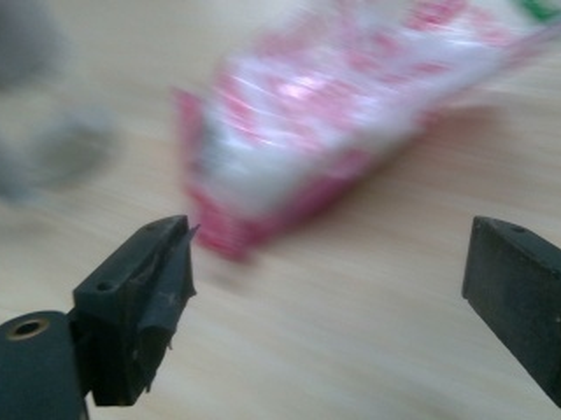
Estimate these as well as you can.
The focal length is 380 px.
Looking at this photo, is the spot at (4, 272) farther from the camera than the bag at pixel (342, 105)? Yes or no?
Yes.
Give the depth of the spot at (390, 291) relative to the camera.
0.156 metres.
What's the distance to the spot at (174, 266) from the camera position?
0.085 metres.
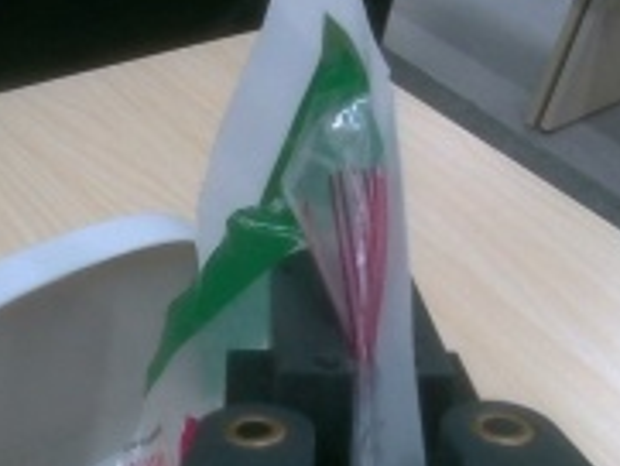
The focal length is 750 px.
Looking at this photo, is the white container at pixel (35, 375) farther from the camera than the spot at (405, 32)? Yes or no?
No.
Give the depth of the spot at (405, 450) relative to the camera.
0.076 metres.
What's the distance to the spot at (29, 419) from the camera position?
0.155 metres.
